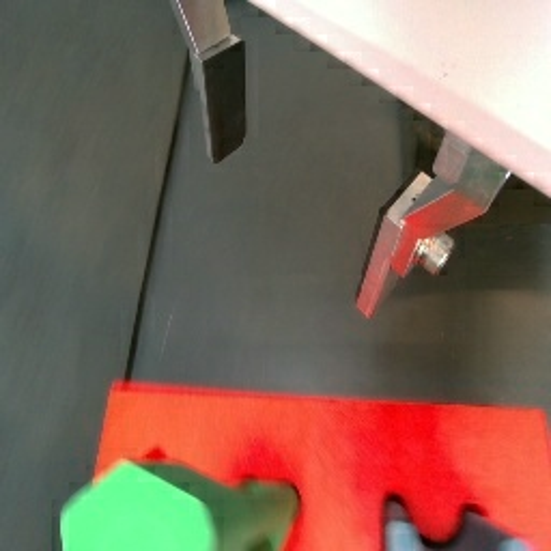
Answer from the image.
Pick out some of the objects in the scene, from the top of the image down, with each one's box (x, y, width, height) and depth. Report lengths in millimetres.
red board: [97, 383, 454, 168]; 162 mm
green hexagonal block: [60, 463, 237, 88]; 80 mm

